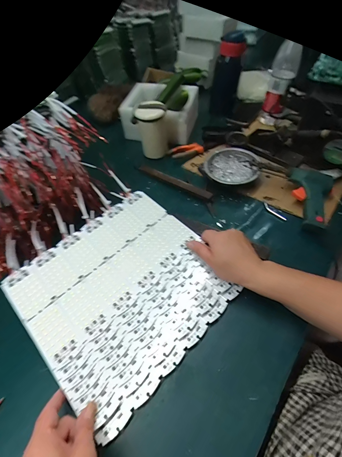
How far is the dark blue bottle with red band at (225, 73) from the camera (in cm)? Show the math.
Opposite edges: (236, 30), (218, 116)
Actual size ≈ 25.1 cm
Apparent size = √((236 - 218)² + (116 - 30)²) = 88 px
Focal length ≈ 240 px
Distance = focal length · actual size / apparent size = 240 · 25.1 / 88 = 68.5 cm
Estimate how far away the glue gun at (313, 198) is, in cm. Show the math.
Opposite edges: (310, 169), (310, 226)
Actual size ≈ 11.9 cm
Apparent size = 226 - 169 = 57 px
Distance = focal length · actual size / apparent size = 240 · 11.9 / 57 = 50.1 cm
